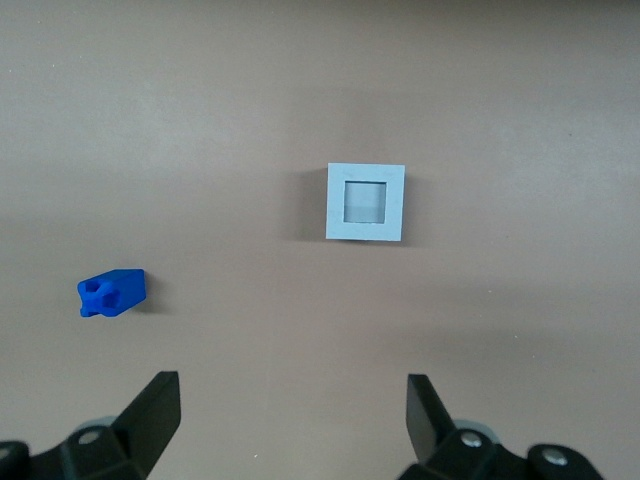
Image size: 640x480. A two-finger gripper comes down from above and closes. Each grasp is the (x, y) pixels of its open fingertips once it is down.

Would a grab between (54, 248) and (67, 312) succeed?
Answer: No

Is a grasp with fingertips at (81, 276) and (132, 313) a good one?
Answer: Yes

